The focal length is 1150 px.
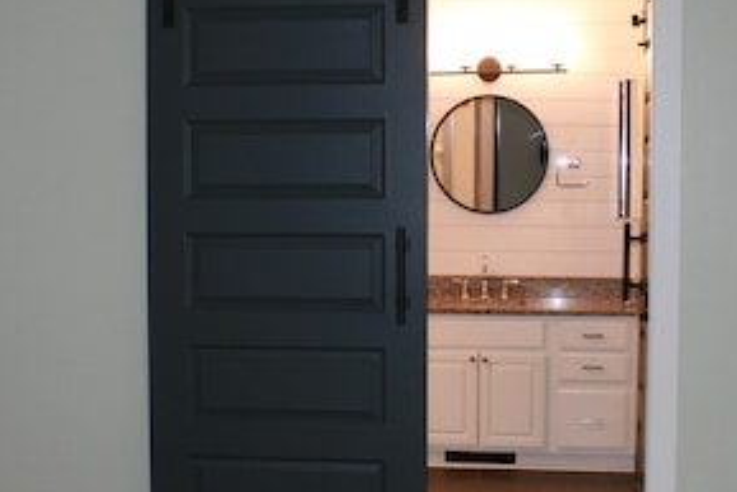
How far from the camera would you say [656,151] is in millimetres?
3667

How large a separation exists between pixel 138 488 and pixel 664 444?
1753 millimetres

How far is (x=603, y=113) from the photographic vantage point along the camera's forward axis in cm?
568

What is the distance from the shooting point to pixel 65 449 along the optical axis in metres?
3.92

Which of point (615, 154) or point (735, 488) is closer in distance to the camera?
point (735, 488)

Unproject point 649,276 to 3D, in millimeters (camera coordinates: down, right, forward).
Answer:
(100, 913, 3725)

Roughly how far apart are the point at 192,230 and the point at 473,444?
7.27ft

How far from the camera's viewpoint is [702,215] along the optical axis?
12.0 feet

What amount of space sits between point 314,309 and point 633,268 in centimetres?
243

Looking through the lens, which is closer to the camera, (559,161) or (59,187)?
(59,187)

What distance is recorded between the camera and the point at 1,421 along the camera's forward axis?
3942 millimetres

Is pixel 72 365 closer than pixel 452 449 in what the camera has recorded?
Yes

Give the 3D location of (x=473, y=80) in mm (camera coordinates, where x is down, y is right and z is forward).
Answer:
(-834, 527, 5771)

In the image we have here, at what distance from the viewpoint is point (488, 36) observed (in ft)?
18.9

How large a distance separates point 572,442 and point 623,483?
11.7 inches

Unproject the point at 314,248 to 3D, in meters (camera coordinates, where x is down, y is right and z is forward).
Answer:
(0.01, -0.17, 3.75)

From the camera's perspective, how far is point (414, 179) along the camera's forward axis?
368 cm

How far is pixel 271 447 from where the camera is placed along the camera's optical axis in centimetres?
381

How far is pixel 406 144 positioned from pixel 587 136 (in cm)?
225

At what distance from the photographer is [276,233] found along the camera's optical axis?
12.3ft

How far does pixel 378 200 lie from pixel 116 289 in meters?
0.94
